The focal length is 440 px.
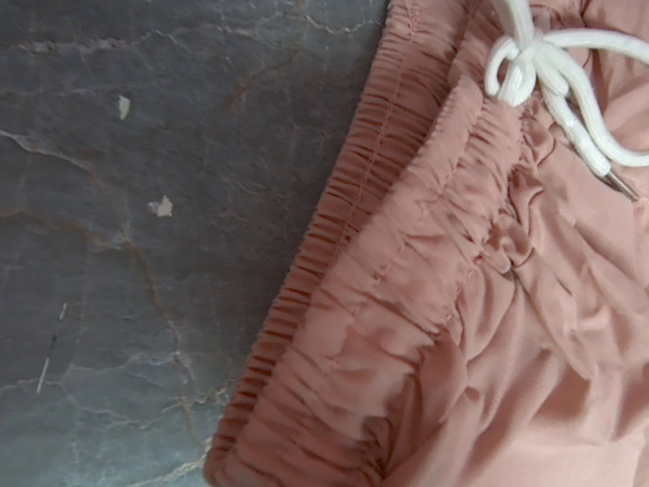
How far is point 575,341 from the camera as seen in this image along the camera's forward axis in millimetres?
136

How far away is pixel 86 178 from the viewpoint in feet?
0.474

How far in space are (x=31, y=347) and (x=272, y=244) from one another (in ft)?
0.243

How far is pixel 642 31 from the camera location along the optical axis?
0.152 m

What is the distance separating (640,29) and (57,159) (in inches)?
7.74

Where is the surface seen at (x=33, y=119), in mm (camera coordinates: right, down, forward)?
(-81, -32, 144)

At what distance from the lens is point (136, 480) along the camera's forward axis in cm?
14.1

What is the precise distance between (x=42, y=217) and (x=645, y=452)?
0.680 feet

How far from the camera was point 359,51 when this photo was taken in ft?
0.526

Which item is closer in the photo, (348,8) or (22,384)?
(22,384)

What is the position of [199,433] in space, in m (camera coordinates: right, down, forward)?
(-0.039, 0.058, 0.144)

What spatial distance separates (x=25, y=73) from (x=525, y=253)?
6.21 inches

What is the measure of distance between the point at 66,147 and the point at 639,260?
193 millimetres

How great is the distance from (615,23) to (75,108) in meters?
0.180

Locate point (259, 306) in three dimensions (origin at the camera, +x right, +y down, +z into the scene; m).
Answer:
(-0.021, 0.020, 0.150)

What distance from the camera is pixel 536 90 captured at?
0.468ft

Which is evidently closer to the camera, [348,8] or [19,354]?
[19,354]

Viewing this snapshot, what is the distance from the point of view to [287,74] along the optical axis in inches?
6.15

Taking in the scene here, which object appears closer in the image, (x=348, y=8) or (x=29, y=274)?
(x=29, y=274)

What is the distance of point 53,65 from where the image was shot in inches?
5.73

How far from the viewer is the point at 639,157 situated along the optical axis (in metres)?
0.141
